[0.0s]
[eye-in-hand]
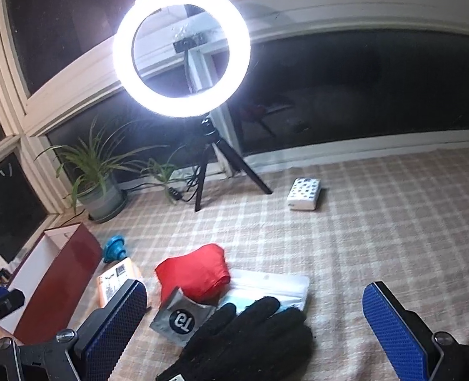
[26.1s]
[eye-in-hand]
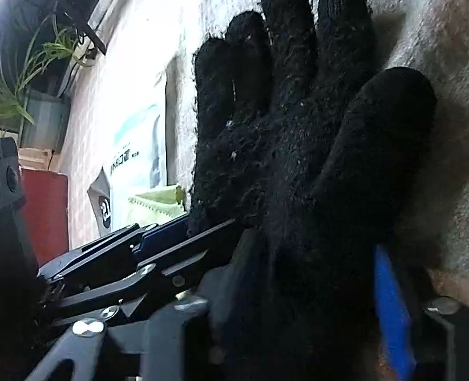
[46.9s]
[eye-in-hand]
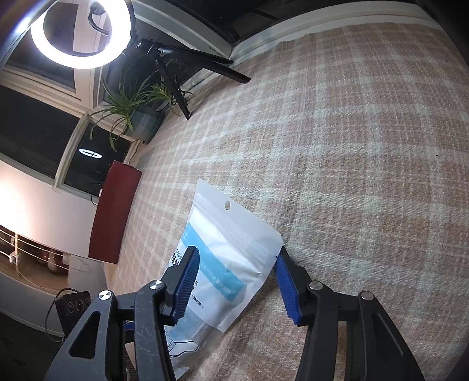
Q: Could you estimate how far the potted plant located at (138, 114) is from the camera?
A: 19.9 inches
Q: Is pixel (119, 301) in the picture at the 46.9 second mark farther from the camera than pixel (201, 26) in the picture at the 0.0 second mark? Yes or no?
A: no
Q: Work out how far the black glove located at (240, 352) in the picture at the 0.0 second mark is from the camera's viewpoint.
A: 9.6 inches
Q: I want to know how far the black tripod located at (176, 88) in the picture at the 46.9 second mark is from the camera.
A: 11.5 inches
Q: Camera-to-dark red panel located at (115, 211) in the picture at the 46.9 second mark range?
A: 18.1 inches
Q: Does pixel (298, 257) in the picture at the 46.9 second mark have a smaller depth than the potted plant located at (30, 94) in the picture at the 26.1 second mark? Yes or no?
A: yes
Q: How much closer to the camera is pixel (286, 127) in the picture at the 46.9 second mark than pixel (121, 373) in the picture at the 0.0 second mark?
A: 5.0 inches
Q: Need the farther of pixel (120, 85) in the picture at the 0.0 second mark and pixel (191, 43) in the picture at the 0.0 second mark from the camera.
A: pixel (120, 85) in the picture at the 0.0 second mark
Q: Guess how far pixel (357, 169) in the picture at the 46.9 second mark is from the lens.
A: 4.0 inches
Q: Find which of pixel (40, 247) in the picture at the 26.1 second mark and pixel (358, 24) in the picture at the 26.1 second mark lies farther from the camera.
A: pixel (40, 247) in the picture at the 26.1 second mark
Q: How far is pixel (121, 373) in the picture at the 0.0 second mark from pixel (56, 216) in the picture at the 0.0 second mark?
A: 31.9 inches
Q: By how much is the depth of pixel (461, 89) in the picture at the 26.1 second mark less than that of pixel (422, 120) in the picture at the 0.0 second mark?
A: 17.3 inches
